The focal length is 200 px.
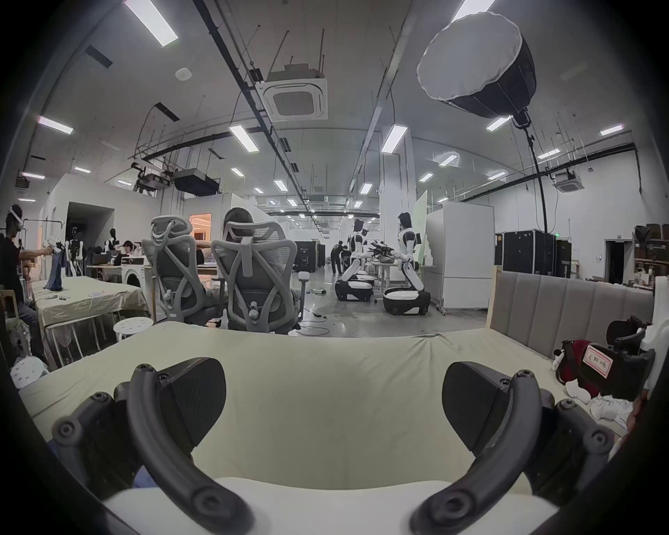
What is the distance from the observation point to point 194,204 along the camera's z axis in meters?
5.86

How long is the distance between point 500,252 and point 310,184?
720.5 cm

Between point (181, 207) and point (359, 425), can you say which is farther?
point (181, 207)

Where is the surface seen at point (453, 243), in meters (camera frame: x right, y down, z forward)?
(1.825, -0.379, 2.697)

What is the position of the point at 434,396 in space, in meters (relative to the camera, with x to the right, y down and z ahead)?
(0.297, 0.386, 0.463)

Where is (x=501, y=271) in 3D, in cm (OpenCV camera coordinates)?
(95.8, 1.7, 87.9)

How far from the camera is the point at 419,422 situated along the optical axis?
0.37 meters

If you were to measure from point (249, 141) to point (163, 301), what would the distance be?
397.8 centimetres

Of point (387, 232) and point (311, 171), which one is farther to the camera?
point (311, 171)

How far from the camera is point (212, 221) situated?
5.98 meters

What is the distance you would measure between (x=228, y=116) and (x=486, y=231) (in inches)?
235.41

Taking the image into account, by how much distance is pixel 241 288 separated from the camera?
1.13 m

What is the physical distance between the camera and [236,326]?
1224 millimetres

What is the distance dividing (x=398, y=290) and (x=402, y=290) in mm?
62

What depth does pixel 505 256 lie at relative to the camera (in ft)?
10.40

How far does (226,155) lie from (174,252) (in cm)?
676.1

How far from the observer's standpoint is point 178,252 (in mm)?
1038

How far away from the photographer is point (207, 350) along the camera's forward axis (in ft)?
2.24

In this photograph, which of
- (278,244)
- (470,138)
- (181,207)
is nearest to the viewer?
(278,244)

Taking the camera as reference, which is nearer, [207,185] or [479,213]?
[479,213]

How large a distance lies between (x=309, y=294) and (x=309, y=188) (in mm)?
5481

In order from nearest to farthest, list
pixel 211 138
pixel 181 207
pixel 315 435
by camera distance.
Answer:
pixel 315 435 < pixel 211 138 < pixel 181 207

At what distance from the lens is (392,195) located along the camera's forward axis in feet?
18.37
